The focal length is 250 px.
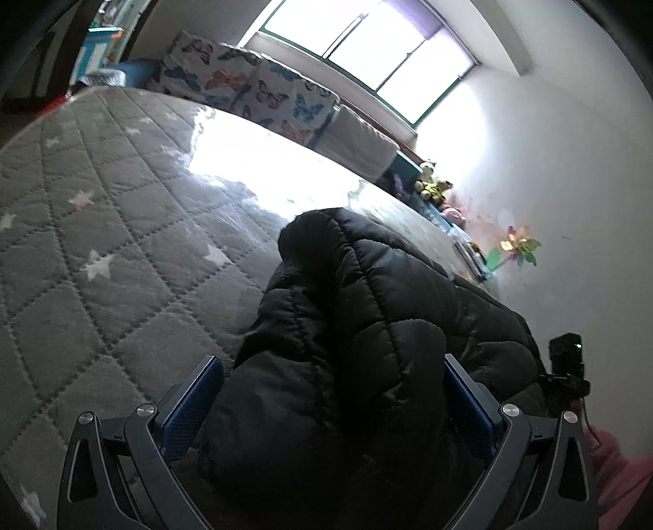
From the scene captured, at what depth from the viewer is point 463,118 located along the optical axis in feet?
7.027

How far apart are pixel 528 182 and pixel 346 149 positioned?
1.607 metres

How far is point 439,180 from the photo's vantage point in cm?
222.8

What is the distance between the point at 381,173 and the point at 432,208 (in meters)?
0.566

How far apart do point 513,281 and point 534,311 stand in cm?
29.2

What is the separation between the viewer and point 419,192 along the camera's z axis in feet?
7.375

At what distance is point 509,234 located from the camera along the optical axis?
62.84 inches

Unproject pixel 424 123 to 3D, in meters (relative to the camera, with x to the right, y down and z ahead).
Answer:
(1.296, -2.113, 2.641)

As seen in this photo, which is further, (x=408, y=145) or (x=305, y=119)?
(x=408, y=145)

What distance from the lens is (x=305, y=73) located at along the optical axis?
1.802 m

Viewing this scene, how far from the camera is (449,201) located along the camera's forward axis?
2218mm

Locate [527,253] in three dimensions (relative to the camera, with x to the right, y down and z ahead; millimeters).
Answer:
(1536, -224, 1452)

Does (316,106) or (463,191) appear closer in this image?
(316,106)

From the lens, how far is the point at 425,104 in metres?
2.507

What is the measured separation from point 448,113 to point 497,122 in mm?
759

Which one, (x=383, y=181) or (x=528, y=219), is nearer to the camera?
(x=528, y=219)

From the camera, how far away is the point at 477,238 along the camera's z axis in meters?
1.898
